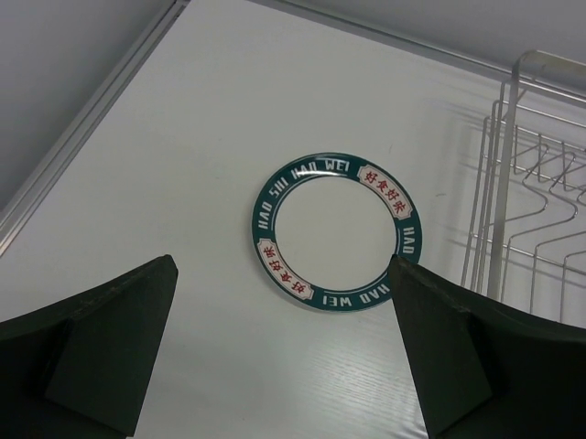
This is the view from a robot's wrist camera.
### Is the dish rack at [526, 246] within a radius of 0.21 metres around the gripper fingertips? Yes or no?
no

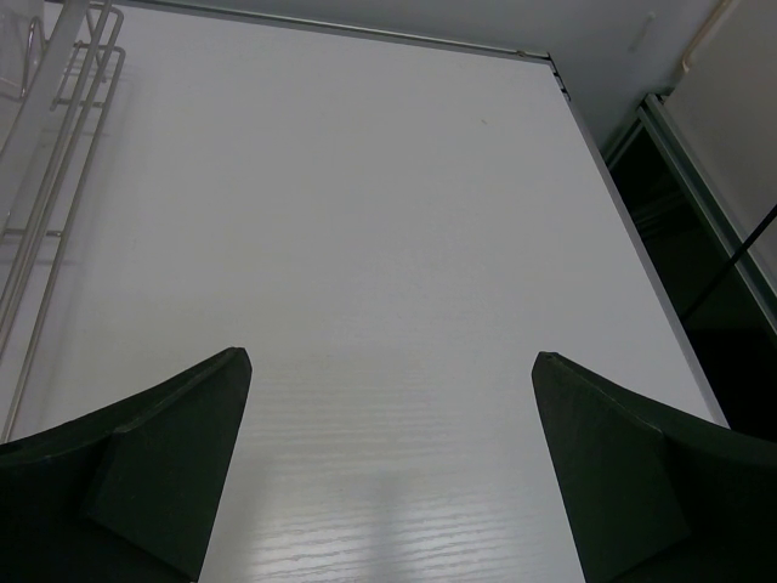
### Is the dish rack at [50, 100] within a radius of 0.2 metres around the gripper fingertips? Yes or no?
no

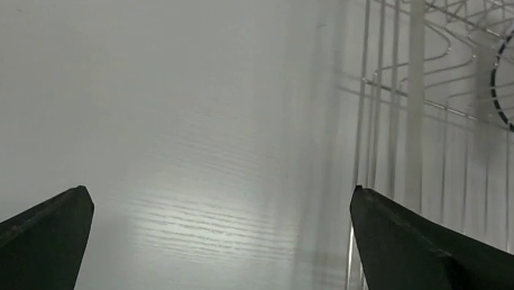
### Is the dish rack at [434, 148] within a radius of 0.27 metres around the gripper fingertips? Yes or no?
no

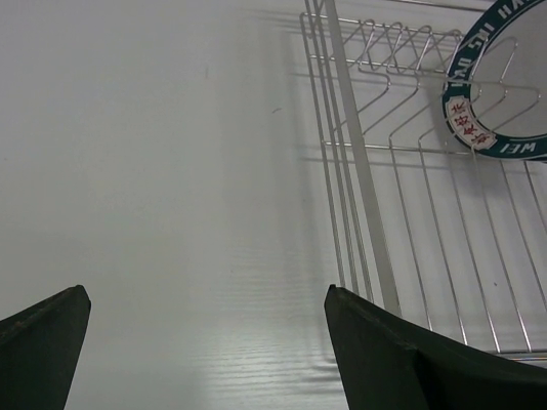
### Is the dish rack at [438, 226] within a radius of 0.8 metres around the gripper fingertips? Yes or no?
yes

